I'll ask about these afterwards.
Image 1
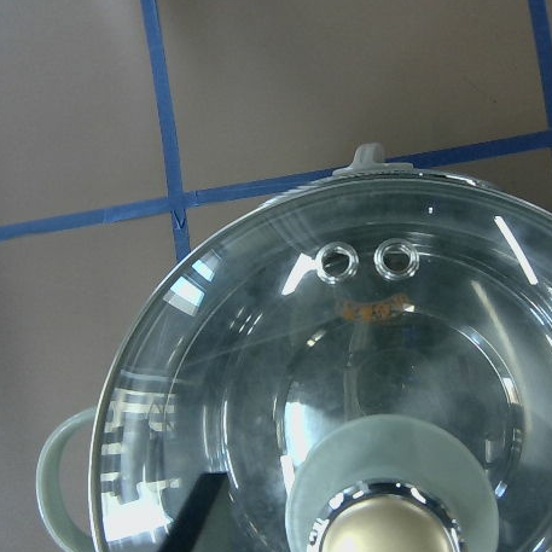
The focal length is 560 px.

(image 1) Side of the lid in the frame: right.
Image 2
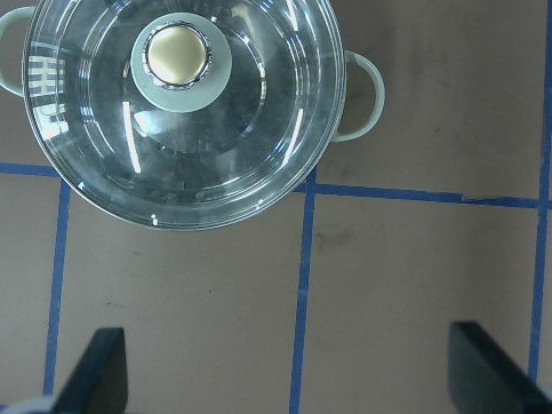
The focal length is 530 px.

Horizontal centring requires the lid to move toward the right.
